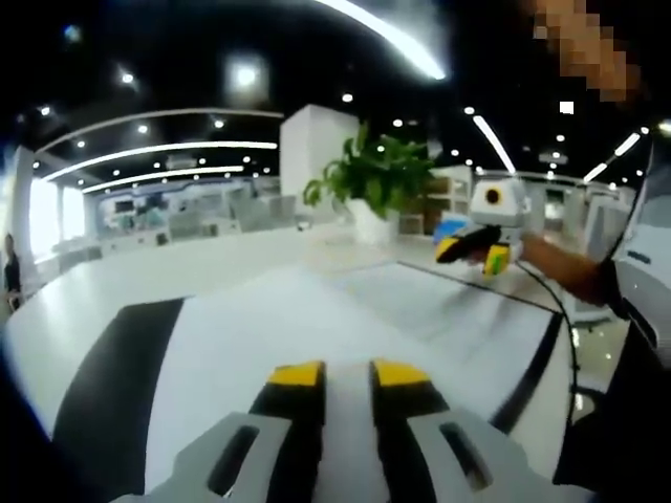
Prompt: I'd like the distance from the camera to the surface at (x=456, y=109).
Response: 262.7 cm.

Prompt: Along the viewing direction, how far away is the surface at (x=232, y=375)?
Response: 12.8 cm.

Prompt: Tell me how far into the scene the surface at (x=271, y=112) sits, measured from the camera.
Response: 293.6 cm.

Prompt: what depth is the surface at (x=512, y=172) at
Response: 357.6 cm.

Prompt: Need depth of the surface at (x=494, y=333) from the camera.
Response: 16.9 cm.

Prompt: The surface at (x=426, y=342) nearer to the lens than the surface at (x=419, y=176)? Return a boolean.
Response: True

